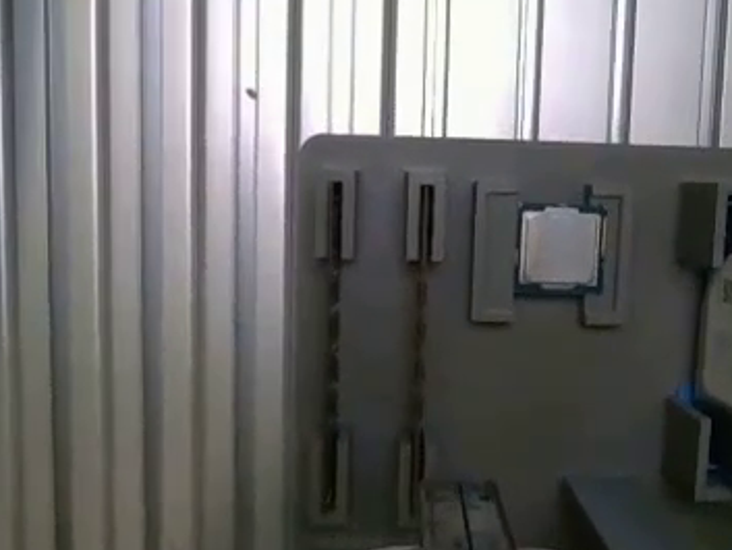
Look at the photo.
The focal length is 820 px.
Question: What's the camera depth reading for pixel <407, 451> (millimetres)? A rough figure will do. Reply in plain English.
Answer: The distance between the camera and pixel <407, 451> comes out to 343 mm.

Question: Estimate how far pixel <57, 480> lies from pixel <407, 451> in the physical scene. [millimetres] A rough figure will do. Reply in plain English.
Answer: The straight-line distance between pixel <407, 451> and pixel <57, 480> is 156 mm.

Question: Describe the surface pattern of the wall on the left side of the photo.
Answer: It has repeating vertical ridges and grooves, like corrugated metal.

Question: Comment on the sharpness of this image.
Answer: Somewhat soft and grainy.

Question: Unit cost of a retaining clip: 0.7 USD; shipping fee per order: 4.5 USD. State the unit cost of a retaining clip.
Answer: 0.7 USD

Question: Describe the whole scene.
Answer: A grey board with raised holders sits in front of a ridged, silvery surface. Two long, thin parts are held upright in slotted holders, and a square processor chip rests between two brackets. More grey holders and a pale object are partly visible at the right edge.

